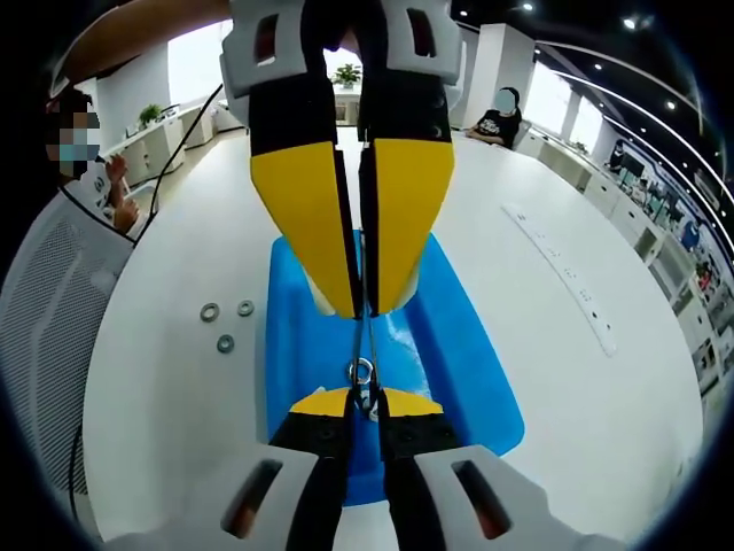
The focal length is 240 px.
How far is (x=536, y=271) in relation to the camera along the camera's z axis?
25.2 cm

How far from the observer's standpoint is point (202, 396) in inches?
5.08

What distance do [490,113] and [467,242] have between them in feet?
7.217

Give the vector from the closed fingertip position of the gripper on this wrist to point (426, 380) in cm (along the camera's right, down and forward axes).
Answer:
(3.6, 0.8, 3.1)

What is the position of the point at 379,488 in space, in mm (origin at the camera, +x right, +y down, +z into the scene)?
(6, 120, 102)

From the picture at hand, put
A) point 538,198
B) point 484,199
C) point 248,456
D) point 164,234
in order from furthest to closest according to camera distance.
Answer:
point 538,198
point 484,199
point 164,234
point 248,456

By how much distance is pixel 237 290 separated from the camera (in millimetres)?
195

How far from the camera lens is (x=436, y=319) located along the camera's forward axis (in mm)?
175

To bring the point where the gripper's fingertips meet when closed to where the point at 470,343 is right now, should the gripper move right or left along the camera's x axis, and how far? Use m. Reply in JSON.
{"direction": "right", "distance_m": 0.058}

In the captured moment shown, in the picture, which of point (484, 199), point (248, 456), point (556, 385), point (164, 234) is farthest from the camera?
point (484, 199)

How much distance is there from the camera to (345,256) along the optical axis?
0.061m

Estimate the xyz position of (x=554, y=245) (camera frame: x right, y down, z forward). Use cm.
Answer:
(29.6, -5.7, 30.2)

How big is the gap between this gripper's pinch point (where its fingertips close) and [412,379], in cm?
4.1

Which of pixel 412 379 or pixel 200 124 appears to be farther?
pixel 200 124

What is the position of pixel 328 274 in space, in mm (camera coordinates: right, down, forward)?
(-10, -2, 63)

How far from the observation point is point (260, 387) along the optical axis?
143 millimetres

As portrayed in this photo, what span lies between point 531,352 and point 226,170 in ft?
1.768

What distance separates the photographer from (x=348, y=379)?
0.153 m

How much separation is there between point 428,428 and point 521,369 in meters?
0.147

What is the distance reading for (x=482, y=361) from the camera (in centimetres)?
12.5

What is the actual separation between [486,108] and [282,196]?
4341 millimetres

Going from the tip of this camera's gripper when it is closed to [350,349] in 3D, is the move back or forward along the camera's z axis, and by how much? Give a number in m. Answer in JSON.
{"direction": "forward", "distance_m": 0.043}

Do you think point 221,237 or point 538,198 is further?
point 538,198

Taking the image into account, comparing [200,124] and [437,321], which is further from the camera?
[200,124]

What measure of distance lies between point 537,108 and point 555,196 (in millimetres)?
4570

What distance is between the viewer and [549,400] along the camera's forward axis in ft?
0.478

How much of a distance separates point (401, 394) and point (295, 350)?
93mm
